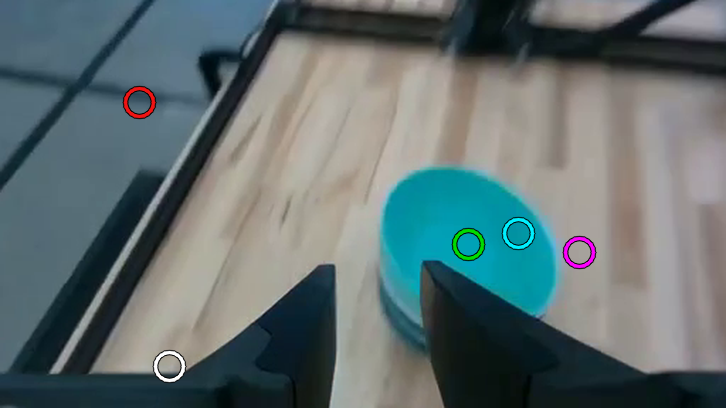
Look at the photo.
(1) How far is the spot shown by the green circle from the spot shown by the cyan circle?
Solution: 46 mm
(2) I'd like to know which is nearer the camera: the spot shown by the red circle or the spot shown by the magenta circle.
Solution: the spot shown by the magenta circle
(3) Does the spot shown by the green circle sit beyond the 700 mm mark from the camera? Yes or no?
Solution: no
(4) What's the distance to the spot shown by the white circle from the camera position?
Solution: 494 mm
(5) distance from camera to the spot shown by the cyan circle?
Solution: 423 mm
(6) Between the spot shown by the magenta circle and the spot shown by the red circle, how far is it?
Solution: 1971 mm
